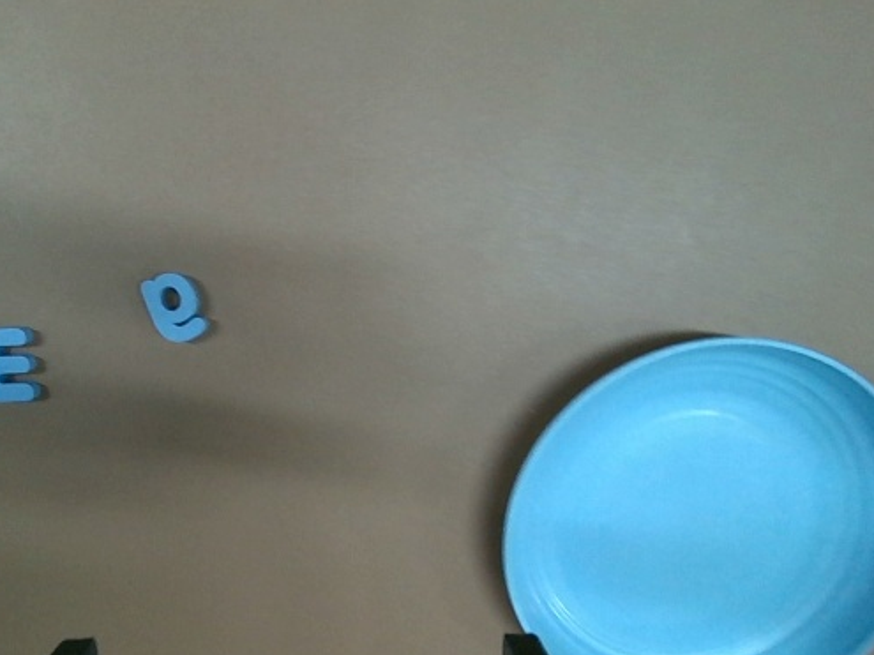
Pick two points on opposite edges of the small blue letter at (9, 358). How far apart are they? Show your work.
True size ≈ 3.6 cm
Endpoints: (5, 328), (16, 402)
Size in pixels = sqrt((16 - 5)^2 + (402 - 328)^2) = 75 px
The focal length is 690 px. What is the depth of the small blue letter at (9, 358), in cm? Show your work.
Distance from the camera = focal length * true size / size in pixels = 690 * 3.6 / 75 = 33.1 cm
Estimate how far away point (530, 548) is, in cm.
33.7
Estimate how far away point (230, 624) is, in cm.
36.5
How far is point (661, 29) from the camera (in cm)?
29.7
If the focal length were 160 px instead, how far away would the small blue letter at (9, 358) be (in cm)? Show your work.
Distance from the camera = focal length * true size / size in pixels = 160 * 3.6 / 75 = 7.7 cm
